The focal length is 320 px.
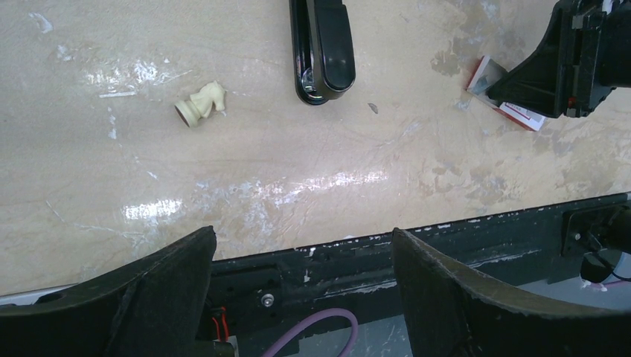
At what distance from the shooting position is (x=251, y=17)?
0.272m

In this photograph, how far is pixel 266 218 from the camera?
0.321 meters

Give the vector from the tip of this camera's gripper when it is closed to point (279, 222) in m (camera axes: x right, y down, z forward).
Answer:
(-0.034, 0.018, 0.178)

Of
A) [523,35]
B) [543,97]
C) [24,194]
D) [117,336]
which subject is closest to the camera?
[117,336]

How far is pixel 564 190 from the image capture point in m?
0.445

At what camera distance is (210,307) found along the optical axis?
30.9cm

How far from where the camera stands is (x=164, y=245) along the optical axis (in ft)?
0.974

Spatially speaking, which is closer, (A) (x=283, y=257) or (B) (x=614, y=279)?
(A) (x=283, y=257)

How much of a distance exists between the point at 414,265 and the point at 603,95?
279 millimetres

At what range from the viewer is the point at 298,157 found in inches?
12.41

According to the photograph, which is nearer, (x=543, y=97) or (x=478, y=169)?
(x=543, y=97)

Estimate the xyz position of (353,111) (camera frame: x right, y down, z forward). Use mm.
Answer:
(33, -70, 321)

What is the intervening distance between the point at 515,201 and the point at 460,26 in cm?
23.8

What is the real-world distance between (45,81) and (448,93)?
0.366 metres

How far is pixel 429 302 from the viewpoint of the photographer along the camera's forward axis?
9.9cm

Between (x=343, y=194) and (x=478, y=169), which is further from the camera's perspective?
(x=478, y=169)

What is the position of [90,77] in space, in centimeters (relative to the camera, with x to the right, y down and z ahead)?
(-18.0, -8.1, 24.7)

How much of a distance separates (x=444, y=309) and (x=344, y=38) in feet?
0.677

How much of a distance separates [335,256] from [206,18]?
0.260 meters

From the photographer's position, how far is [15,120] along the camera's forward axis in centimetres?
24.0

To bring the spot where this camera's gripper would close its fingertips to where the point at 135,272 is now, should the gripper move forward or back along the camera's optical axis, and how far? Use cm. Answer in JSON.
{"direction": "back", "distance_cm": 5.8}

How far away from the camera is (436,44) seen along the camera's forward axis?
33.0cm

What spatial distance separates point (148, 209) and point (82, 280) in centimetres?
8.6

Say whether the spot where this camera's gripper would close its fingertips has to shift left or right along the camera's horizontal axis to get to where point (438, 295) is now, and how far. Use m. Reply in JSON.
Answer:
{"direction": "right", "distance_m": 0.042}

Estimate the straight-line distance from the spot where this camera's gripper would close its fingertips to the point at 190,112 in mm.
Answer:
165

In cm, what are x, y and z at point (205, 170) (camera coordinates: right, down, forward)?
(-10.5, -1.0, 29.1)

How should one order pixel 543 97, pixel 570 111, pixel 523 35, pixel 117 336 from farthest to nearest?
pixel 523 35 → pixel 543 97 → pixel 570 111 → pixel 117 336
